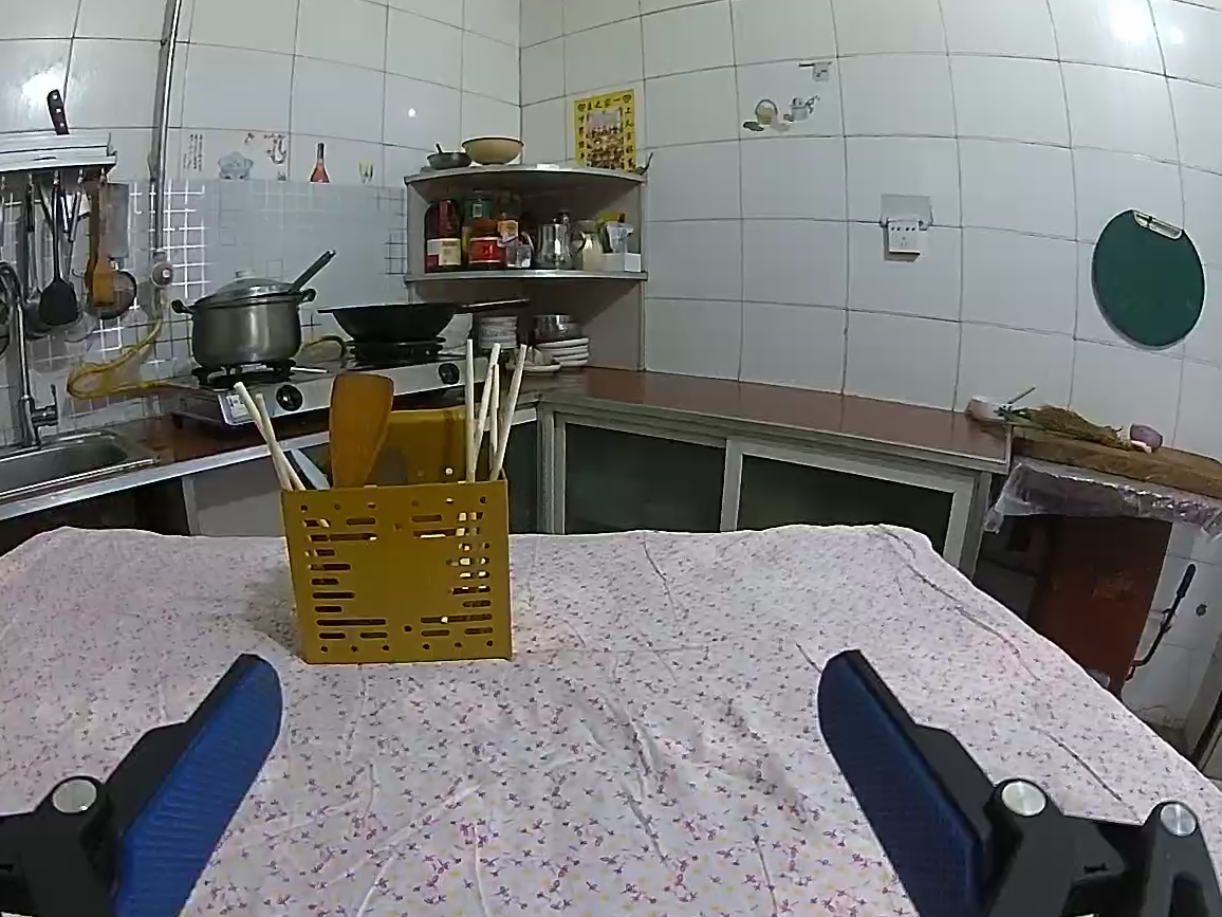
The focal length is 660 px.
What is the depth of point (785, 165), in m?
1.62
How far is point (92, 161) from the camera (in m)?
1.07
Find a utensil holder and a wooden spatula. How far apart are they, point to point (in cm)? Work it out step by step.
Utensil holder: pixel (399, 573), depth ≈ 43.0 cm
Wooden spatula: pixel (358, 392), depth ≈ 45.6 cm
Offset across the image ≈ 13.1 cm
Depth offset = 45.6 − 43.0 = 2.6 cm
Distance = √(offset across the image² + depth offset²) = √(13.1² + 2.6²) = 13.4 cm
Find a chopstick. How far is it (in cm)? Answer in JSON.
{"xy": [281, 469], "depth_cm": 41.5}
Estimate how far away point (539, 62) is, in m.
2.06
